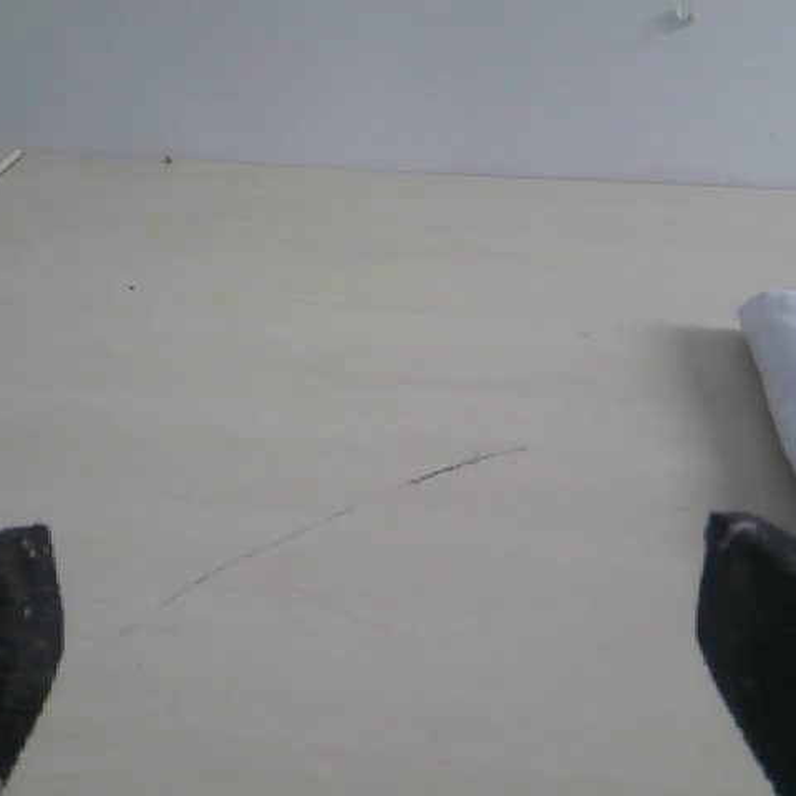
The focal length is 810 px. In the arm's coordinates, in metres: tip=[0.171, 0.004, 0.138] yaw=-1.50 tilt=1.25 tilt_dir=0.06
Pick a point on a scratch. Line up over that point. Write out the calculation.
Scratch: pixel (339, 514)
Spot straight below the gripper: below the picture
Offset right in the picture ≈ -0.009 m
Offset up in the picture ≈ 0.165 m
Picture right, in the arm's axes = (cos(yaw), sin(yaw)) = (cos(-1.50), sin(-1.50)) = (0.071, -0.997)
Picture up, in the arm's axes = (-sin(yaw), cos(yaw)) = (0.997, 0.071)
Move = offset right * picture right + offset up * picture up = -0.009 * (0.071, -0.997) + 0.165 * (0.997, 0.071) = (0.164, 0.021) m
Goal = tip + move = (0.171, 0.004) + (0.164, 0.021) = (0.335, 0.025) m
Distance to move = sqrt(0.164^2 + 0.021^2) = 0.165 m
Lined up before the move (within 0.02 m)? 0.165 >= 0.02, so no
